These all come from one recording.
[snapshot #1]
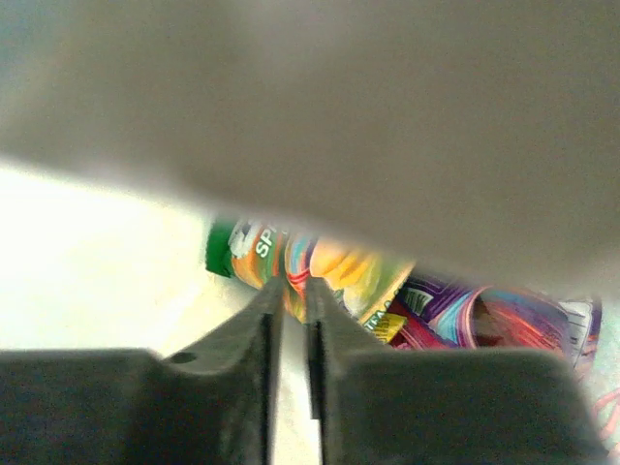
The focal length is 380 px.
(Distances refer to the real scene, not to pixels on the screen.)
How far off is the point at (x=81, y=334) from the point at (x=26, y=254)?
About 8cm.

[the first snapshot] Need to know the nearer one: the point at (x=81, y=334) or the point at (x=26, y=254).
The point at (x=81, y=334).

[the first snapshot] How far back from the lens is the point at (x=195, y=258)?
About 25cm.

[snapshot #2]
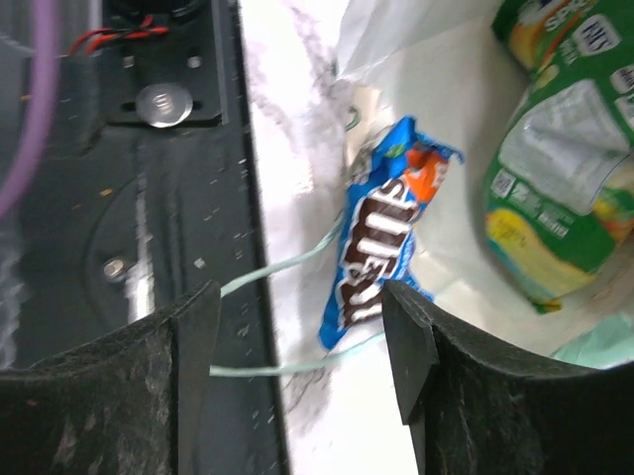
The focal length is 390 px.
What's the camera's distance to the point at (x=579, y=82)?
About 17cm.

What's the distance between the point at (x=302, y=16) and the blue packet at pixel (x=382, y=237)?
About 19cm.

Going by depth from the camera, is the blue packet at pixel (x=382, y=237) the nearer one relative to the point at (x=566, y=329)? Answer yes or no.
Yes.

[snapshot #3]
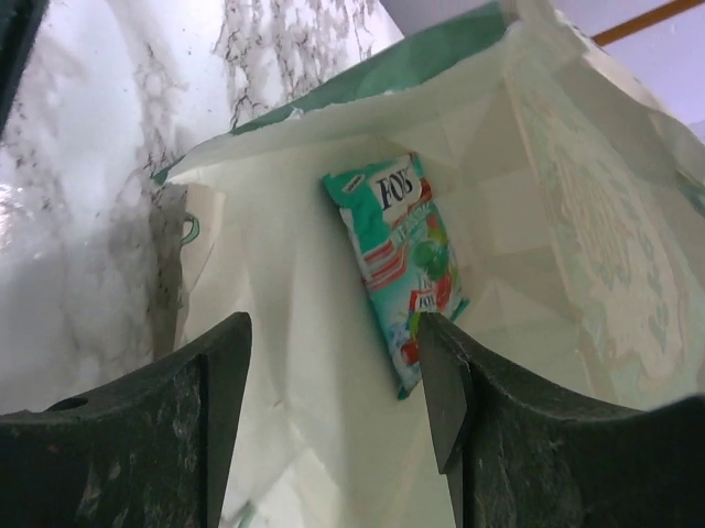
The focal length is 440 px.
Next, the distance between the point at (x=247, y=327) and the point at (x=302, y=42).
About 23cm.

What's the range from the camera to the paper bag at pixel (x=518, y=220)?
About 33cm.

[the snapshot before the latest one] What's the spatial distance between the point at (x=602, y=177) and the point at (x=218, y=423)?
About 21cm.

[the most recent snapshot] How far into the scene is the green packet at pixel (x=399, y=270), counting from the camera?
About 27cm.

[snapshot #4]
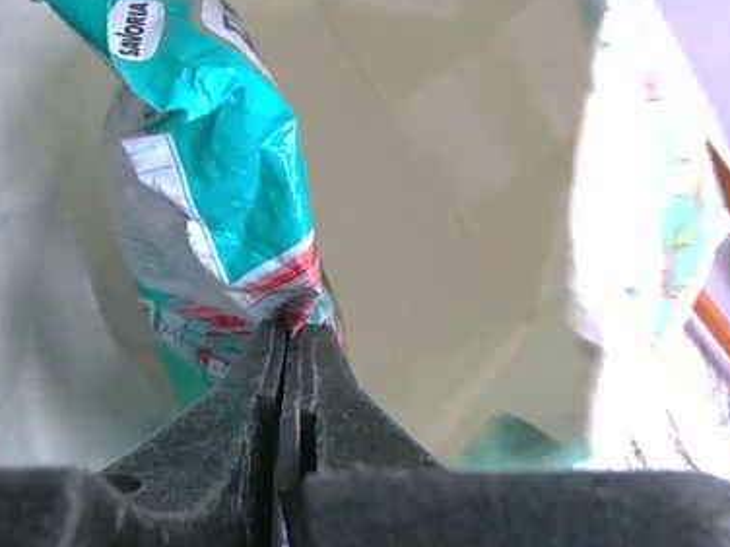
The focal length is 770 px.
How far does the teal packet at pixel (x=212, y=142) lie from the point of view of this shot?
About 13cm.

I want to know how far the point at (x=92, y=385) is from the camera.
About 21cm.

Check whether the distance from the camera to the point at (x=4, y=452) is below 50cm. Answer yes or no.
Yes.

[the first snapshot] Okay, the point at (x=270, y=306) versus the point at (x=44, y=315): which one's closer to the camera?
The point at (x=270, y=306).

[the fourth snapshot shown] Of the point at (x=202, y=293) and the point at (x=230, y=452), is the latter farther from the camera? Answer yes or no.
No.

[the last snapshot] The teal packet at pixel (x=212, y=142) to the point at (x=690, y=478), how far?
About 11cm.

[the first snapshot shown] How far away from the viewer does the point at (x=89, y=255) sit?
About 24cm.

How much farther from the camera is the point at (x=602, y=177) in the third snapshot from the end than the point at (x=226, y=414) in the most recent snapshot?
7cm.

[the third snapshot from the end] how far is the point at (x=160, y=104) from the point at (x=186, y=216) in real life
About 7cm.

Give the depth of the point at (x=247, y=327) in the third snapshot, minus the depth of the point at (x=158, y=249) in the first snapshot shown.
-11cm.

